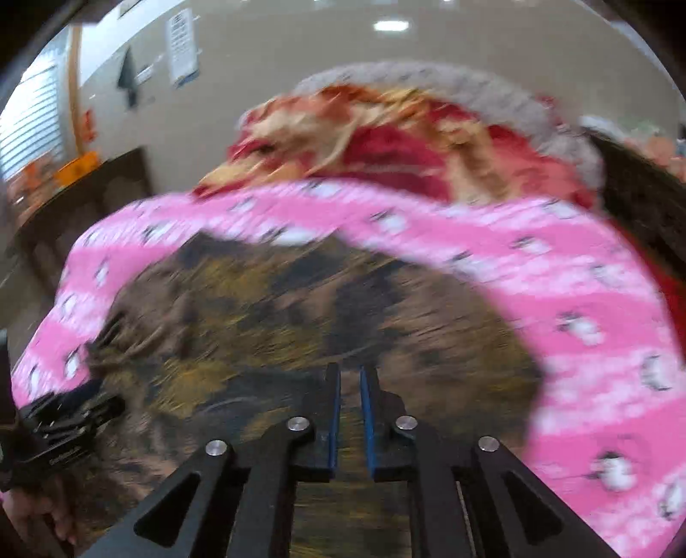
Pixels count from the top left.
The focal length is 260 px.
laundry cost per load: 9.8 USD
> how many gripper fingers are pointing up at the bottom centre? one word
Two
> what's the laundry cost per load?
It's 9.8 USD per load.
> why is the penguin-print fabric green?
It's pink, not green.
> Could you check which is nearer to the camera, the spot at pixel (308, 89) or the spot at pixel (547, 278)?
spot at pixel (547, 278)
> The spot at pixel (234, 434) from the garment @ (279, 313), distance in inches?
3.9
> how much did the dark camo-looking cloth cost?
I can't tell its price from the photo.
> If I'm looking through this camera, how far away is the garment @ (279, 313) in inches?
8.1
